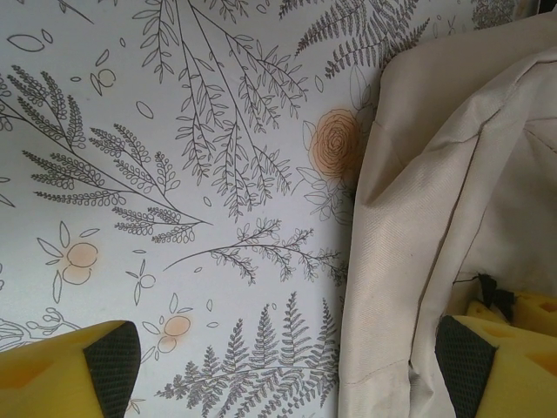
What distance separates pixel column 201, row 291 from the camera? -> 0.168 m
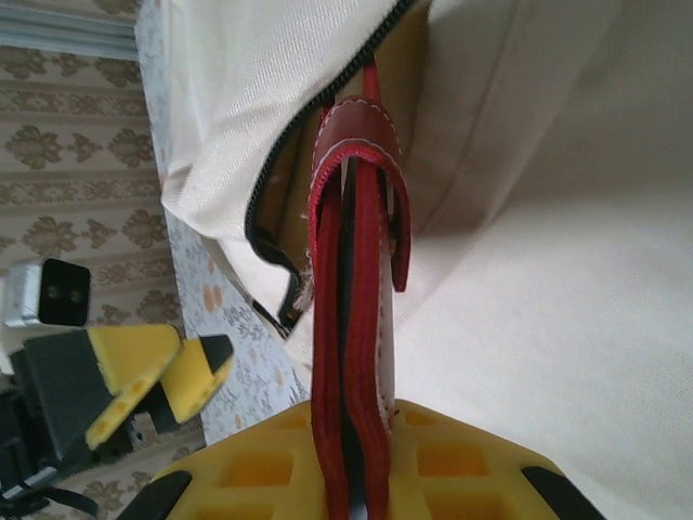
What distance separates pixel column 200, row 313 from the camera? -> 0.597 m
